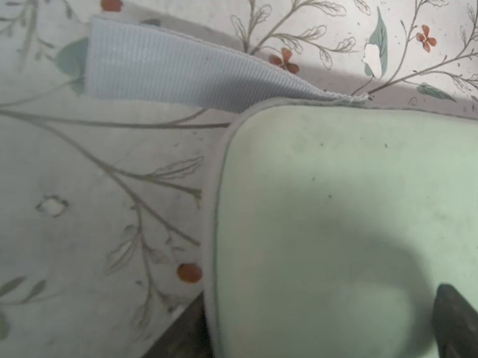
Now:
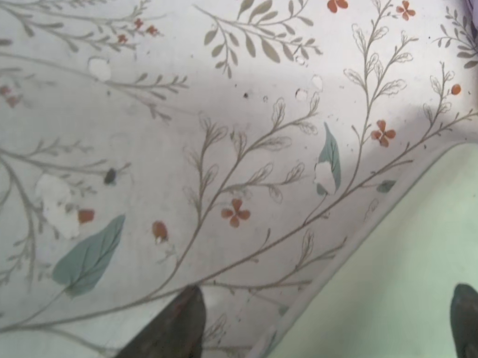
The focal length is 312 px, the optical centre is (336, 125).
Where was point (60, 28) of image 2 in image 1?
out of view
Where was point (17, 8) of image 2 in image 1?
out of view
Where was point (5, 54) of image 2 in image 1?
out of view
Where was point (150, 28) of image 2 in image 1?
out of view
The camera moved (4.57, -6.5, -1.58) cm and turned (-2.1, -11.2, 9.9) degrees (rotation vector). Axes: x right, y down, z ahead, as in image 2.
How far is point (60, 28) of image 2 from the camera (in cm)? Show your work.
Same point in image 1: out of view, so can't triangulate
Depth by eye: about 13.8 cm
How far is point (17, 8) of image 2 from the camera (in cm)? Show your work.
Same point in image 1: out of view, so can't triangulate
Depth by eye: about 13.5 cm
